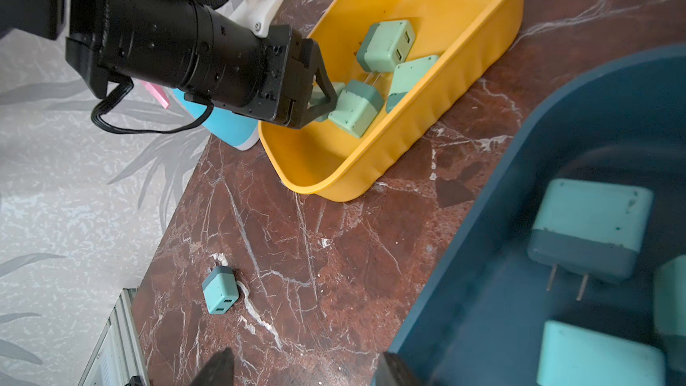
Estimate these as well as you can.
the teal-blue plug seen at column 220, row 285 width across (cm):
4.5
which nearer the teal-blue plug seen at column 220, row 285 vs the blue bin:
blue bin
